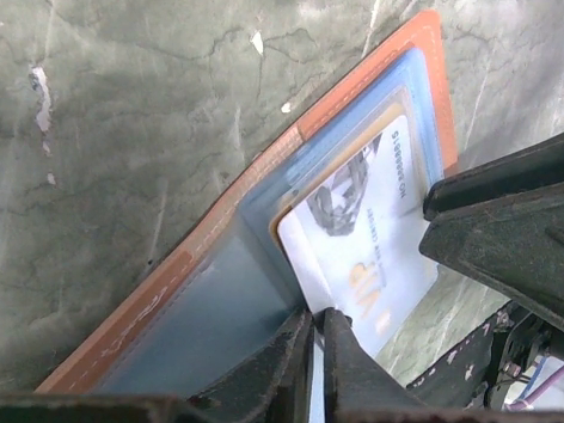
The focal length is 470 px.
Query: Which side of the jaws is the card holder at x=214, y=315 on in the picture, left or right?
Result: left
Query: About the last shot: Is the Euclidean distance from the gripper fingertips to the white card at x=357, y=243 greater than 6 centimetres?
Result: no
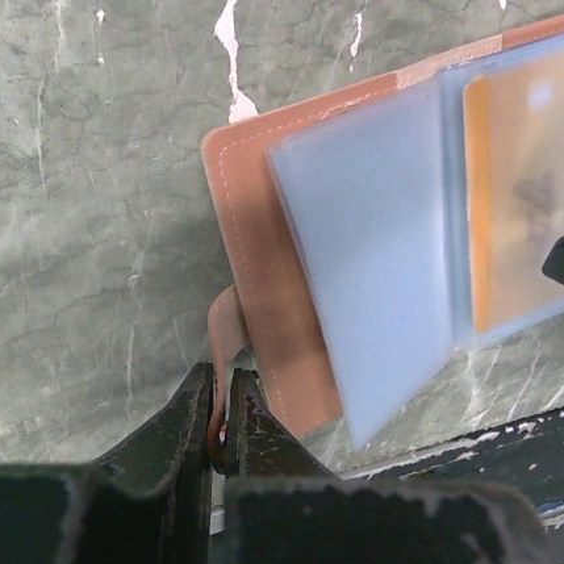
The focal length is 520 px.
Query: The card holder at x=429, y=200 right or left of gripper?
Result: right
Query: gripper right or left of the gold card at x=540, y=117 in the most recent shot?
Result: left
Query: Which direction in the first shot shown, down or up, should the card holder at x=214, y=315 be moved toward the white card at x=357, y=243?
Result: up
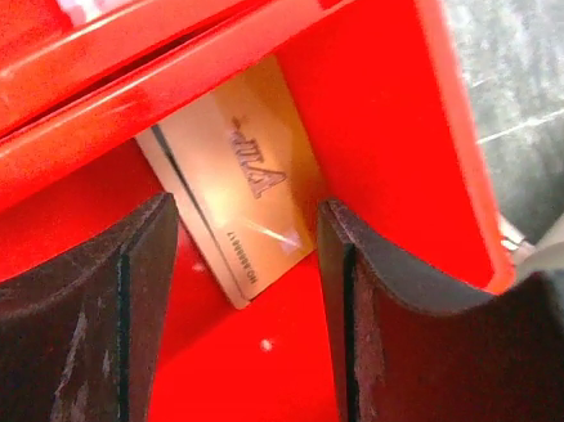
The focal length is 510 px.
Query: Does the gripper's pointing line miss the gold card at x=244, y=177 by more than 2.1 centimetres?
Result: yes
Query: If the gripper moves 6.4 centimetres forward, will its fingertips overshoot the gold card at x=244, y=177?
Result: yes
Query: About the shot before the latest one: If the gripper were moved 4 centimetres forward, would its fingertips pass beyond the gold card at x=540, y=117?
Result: no
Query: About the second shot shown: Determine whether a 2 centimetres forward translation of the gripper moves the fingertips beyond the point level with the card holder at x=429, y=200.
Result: no
